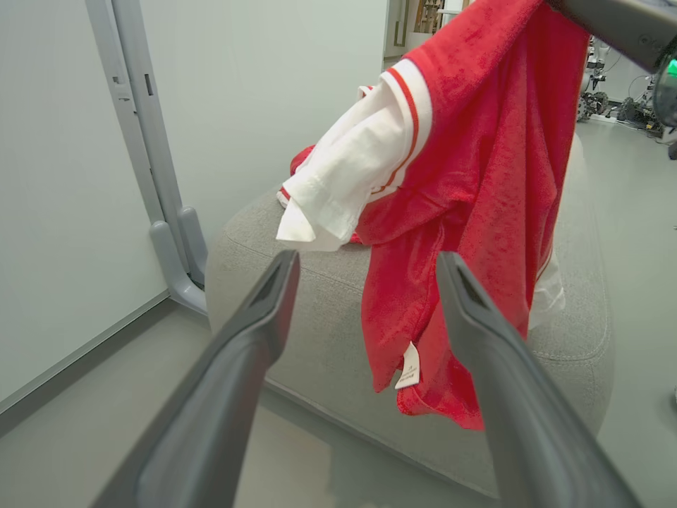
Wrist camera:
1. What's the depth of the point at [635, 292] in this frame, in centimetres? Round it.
Seen from the camera, the point at [635, 292] lies at a depth of 93cm.
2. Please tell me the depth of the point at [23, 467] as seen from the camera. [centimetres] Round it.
The point at [23, 467] lies at roughly 55cm from the camera.
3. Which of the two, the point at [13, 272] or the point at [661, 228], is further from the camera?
Comparing the point at [661, 228] and the point at [13, 272], the more distant object is the point at [661, 228].
